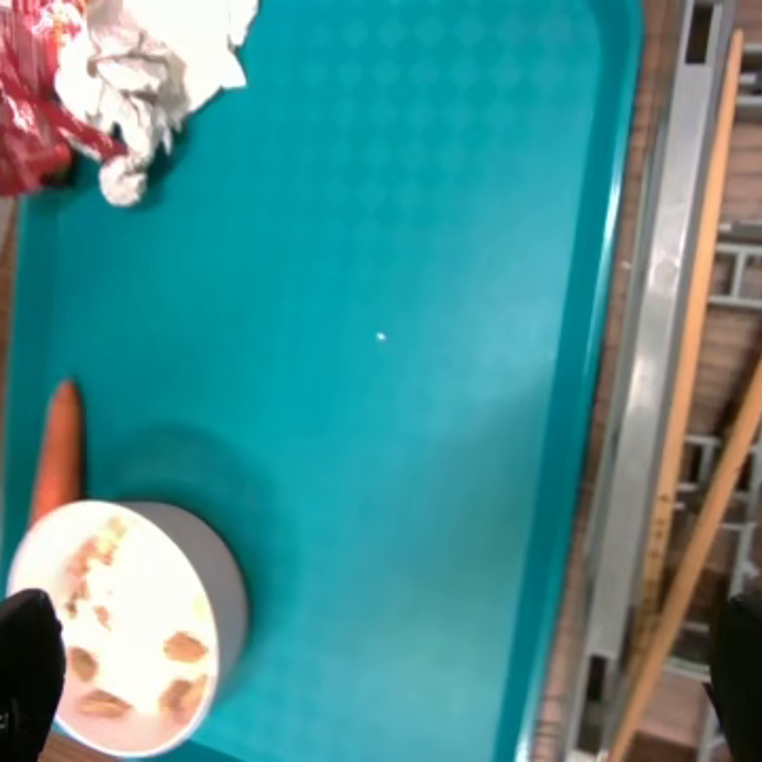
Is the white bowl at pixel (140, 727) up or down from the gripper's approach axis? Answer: Down.
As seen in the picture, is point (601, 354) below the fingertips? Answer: No.
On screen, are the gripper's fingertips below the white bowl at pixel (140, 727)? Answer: No.
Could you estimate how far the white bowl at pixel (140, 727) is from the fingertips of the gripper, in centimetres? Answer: 29.3 cm.
